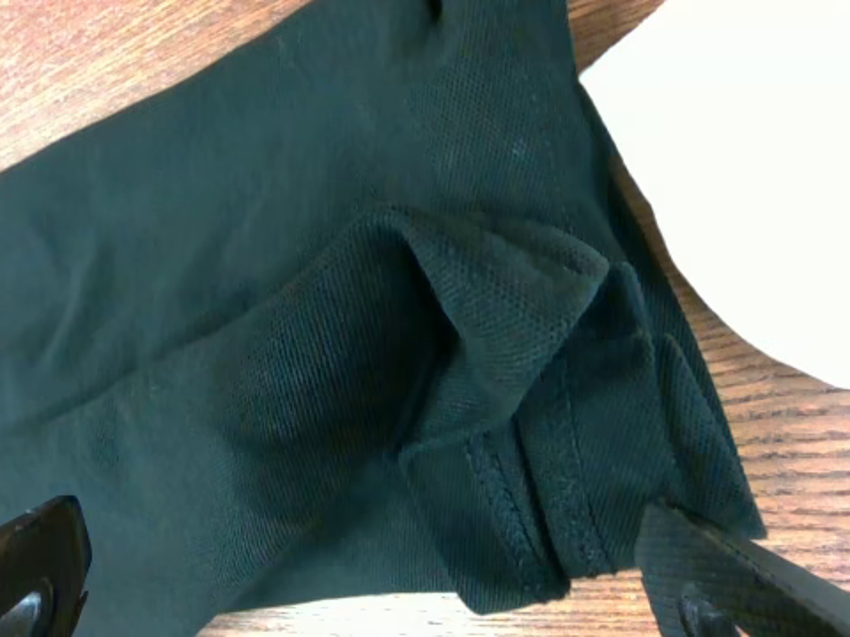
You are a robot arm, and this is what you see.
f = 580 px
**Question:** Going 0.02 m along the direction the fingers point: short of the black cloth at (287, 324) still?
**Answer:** Yes.

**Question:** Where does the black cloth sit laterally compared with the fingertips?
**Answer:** 0.019 m left.

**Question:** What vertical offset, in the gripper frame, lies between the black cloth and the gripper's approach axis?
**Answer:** 0.018 m up.

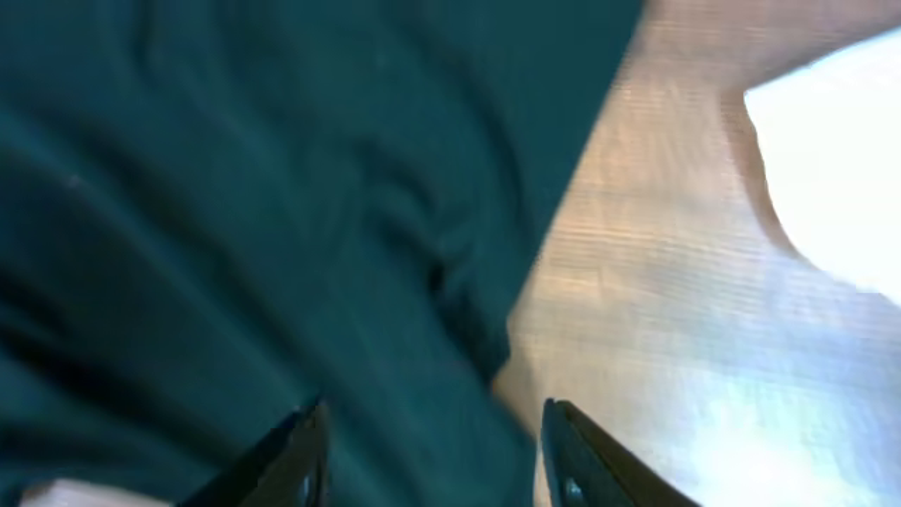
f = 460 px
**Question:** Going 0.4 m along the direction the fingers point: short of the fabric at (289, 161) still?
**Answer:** No.

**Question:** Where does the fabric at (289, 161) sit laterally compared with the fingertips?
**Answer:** 0.080 m left.

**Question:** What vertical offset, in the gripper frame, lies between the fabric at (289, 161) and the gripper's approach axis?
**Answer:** 0.017 m up.

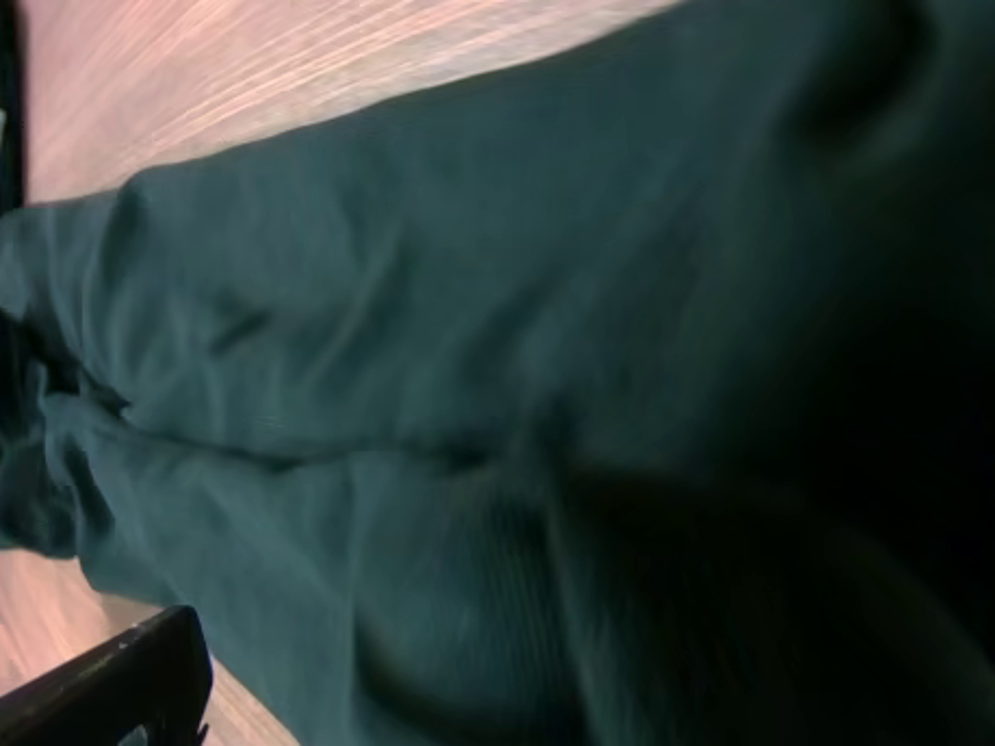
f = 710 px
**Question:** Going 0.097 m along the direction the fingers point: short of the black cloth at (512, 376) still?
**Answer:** No.

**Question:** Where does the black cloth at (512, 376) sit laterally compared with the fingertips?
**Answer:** 0.010 m left.

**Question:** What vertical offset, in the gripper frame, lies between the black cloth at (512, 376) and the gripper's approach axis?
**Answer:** 0.012 m up.

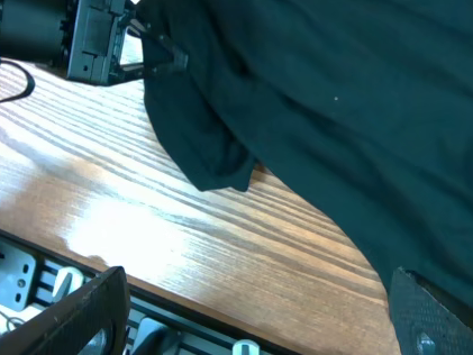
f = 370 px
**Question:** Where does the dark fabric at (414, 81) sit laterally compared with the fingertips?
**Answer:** 0.121 m right.

